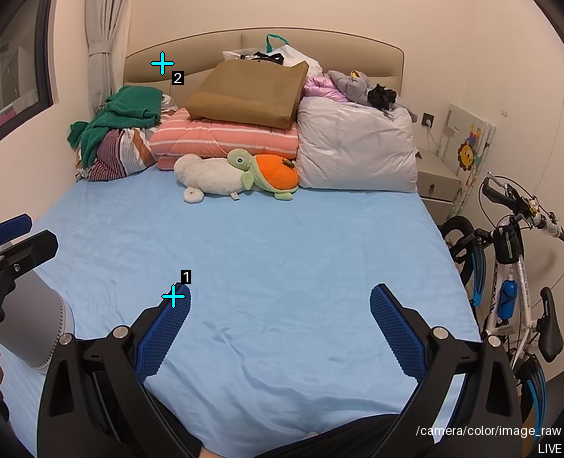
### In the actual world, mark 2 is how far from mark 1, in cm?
147.7 centimeters

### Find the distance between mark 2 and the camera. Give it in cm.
92.6 centimeters

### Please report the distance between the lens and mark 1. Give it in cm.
9.6 centimeters

